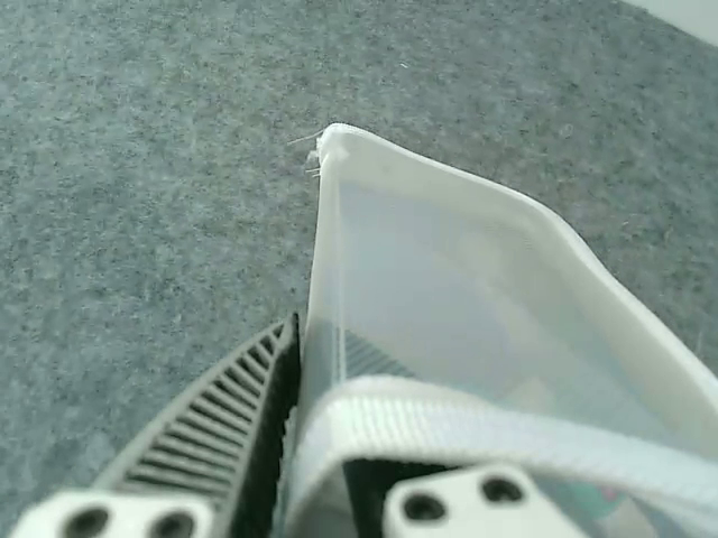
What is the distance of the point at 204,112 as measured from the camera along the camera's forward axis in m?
0.29

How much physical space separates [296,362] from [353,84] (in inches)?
9.48

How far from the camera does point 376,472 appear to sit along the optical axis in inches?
3.25

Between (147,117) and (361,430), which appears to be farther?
(147,117)

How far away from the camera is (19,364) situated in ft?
0.71

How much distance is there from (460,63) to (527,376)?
0.23 metres

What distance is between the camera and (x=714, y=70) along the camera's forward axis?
1.280ft

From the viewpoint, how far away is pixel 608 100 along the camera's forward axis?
35.4cm

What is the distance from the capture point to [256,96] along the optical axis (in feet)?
0.98

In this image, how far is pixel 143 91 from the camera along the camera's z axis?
287 mm

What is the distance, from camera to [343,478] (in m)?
0.09

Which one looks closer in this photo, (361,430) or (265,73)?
(361,430)

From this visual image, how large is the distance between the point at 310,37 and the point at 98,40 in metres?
0.13

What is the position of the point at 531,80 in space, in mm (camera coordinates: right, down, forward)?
(118, -132, 351)

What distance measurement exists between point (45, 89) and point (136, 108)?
0.163 feet

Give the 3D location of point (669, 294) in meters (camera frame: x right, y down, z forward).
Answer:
(0.177, 0.013, 0.291)

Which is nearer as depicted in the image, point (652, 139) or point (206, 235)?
point (206, 235)
